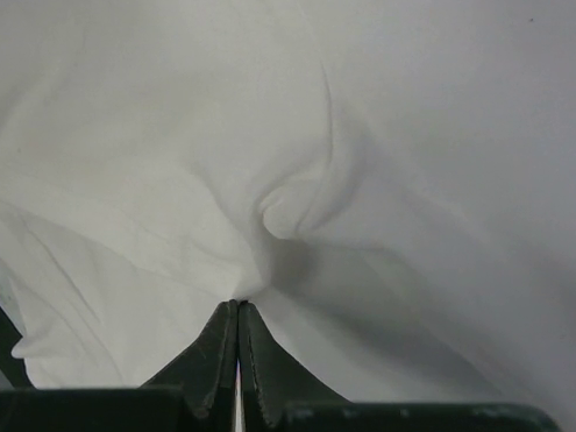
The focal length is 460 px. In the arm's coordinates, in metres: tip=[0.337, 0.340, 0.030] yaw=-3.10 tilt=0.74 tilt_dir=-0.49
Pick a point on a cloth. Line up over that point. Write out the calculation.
Cloth: pixel (356, 150)
Where the gripper would land: (265, 291)
Offset right in the picture ~ 0.027 m
Offset up in the picture ~ 0.055 m
Picture right, in the arm's axes = (cos(yaw), sin(yaw)) = (cos(-3.10), sin(-3.10)) = (-0.999, -0.042)
Picture up, in the arm's axes = (-sin(yaw), cos(yaw)) = (0.042, -0.999)
Move = offset right * picture right + offset up * picture up = 0.027 * (-0.999, -0.042) + 0.055 * (0.042, -0.999) = (-0.025, -0.056) m
Target = tip + move = (0.337, 0.340) + (-0.025, -0.056) = (0.312, 0.284) m
Length of the move = sqrt((-0.025)**2 + (-0.056)**2) = 0.061 m
Lined up before the move (within 0.02 m)? 0.061 >= 0.02, so no
